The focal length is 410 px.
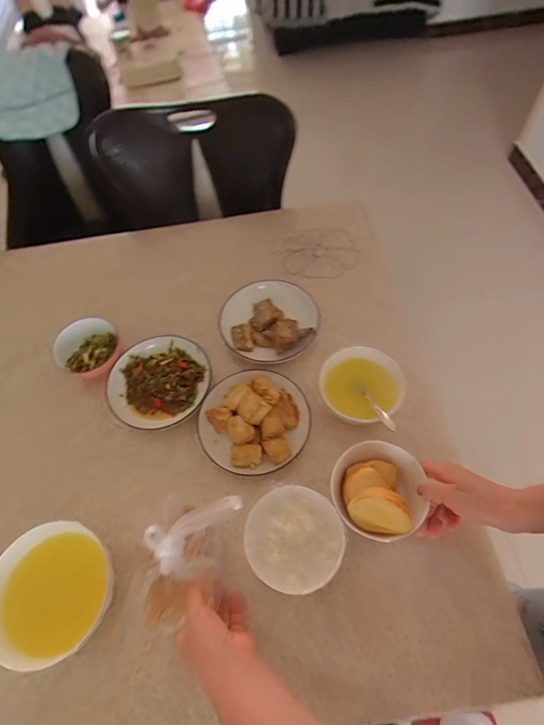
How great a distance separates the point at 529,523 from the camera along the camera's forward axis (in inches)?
17.35

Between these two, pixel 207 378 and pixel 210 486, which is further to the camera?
pixel 207 378

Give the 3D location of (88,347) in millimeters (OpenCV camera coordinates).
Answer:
(-314, -25, 701)

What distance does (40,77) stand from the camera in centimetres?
100.1

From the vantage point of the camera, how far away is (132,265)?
874mm

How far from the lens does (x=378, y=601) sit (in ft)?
1.77

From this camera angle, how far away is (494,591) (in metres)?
0.53

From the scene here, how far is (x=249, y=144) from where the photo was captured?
0.90 metres

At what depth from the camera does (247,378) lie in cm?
68.2

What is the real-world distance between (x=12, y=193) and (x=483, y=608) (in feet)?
4.95

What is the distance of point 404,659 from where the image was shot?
19.81 inches

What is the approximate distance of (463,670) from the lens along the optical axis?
0.49 metres

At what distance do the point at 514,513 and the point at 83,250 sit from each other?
904 mm

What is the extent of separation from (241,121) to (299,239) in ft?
0.90

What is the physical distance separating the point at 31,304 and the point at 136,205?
1.097 ft

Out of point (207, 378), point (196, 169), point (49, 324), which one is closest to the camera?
point (207, 378)

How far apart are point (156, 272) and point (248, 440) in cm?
45.2

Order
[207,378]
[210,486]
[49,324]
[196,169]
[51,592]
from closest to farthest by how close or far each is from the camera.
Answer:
[51,592] < [210,486] < [207,378] < [49,324] < [196,169]

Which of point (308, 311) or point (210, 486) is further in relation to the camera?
point (308, 311)

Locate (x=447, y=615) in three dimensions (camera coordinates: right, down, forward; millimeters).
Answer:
(226, 325, 525)

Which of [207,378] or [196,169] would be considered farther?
[196,169]

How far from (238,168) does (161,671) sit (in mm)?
945

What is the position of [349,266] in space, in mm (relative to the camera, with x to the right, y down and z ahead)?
(156, -194, 821)
